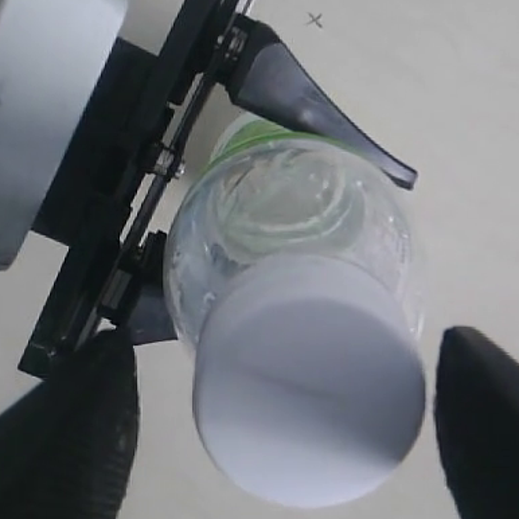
Judging by the wrist camera, the tool tip reaches alignment with the bottle by moving up.
The cap sits 15 mm from the gripper's fingertips.
The estimated depth of the bottle from the camera is 108 mm.
